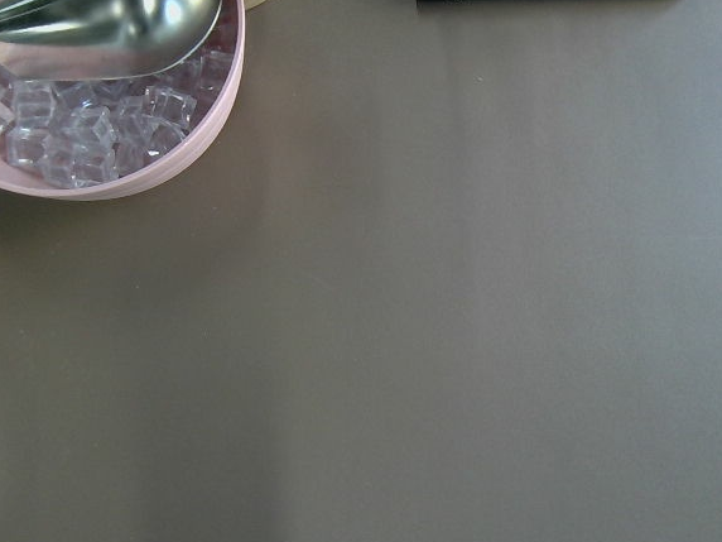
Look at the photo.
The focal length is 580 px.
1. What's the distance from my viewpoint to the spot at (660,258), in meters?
0.413
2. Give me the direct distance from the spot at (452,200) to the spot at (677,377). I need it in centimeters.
19.5
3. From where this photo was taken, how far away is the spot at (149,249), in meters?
0.410
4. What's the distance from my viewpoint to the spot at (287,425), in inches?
15.5
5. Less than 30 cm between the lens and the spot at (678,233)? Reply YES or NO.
NO
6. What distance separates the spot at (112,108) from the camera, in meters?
0.364
